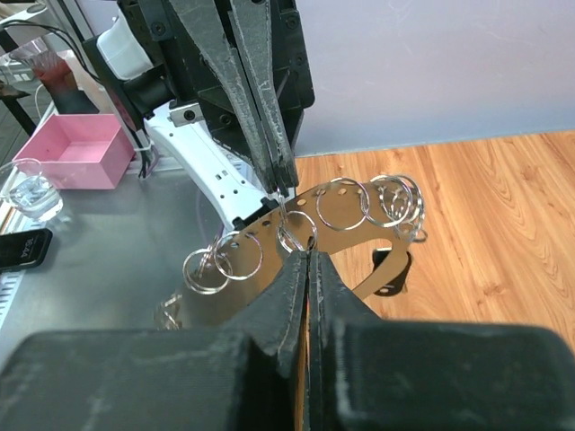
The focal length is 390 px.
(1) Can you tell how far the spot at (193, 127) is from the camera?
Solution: 520 mm, roughly.
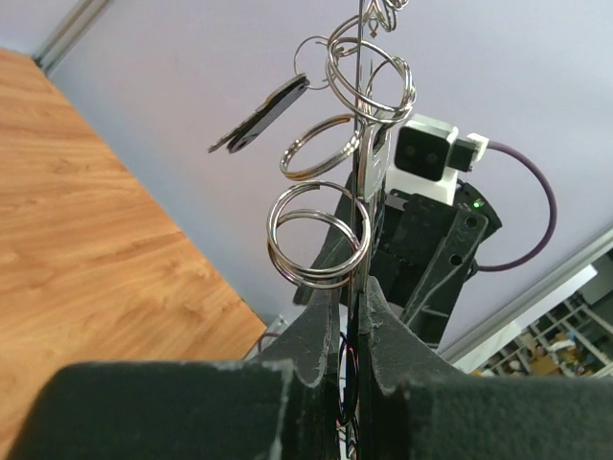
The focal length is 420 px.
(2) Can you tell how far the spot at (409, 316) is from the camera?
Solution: 237 mm, roughly.
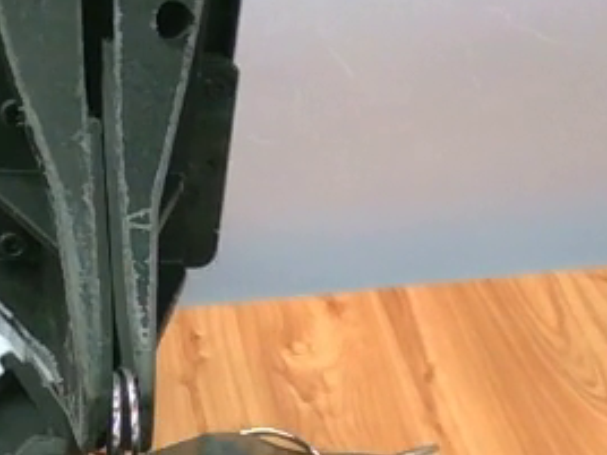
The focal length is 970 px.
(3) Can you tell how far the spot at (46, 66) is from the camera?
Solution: 177 mm, roughly.
